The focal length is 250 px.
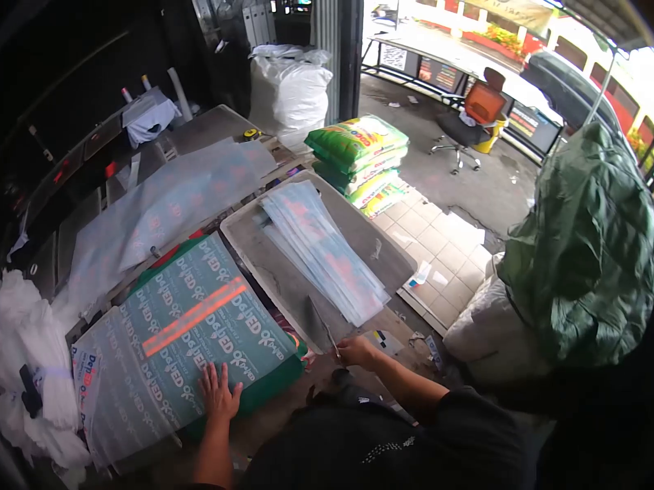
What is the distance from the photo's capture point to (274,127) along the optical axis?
1735 mm

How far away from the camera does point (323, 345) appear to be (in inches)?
24.68

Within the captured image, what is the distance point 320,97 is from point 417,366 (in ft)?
6.455

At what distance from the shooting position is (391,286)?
70.7 cm

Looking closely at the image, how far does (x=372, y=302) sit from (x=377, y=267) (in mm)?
113

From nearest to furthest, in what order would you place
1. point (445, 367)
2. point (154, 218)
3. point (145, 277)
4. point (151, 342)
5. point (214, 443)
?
point (214, 443)
point (151, 342)
point (145, 277)
point (154, 218)
point (445, 367)

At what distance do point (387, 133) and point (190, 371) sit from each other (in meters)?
1.651

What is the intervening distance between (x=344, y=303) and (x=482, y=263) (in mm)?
1565

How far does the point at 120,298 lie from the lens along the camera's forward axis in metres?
0.685

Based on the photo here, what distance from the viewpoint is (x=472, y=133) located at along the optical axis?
2062 millimetres

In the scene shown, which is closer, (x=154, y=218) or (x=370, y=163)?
(x=154, y=218)

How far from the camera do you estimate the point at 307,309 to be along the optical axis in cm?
67.7

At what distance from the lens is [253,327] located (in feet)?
2.124

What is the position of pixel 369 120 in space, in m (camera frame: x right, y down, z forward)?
(0.306, -0.884, 1.624)

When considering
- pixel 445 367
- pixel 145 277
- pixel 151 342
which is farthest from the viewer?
pixel 445 367

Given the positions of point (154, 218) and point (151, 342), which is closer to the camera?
point (151, 342)

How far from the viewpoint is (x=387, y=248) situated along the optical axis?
0.774 m

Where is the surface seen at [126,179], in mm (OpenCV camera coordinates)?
(-1100, -358, 1020)

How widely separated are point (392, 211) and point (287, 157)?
119.5 cm

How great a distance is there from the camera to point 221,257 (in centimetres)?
75.8

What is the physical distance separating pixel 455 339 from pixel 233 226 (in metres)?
1.238

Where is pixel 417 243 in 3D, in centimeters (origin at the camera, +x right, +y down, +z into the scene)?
(69.0, -1.2, 184.7)

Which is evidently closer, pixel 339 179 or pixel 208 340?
pixel 208 340
